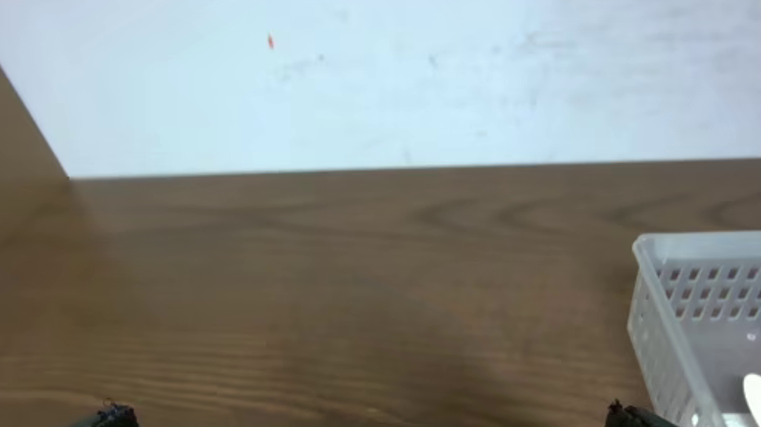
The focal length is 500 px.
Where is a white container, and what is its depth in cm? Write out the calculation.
Pixel: (744, 294)
Endpoints: (741, 232), (741, 412)
Size in the image = 412 - 232 = 180 px
Real size ≈ 12.9 cm
Depth = focal length · real size / size in the image = 500 · 12.9 / 180 = 35.8 cm
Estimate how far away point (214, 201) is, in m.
0.638
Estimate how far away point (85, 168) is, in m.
0.716
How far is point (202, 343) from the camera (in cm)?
46.2
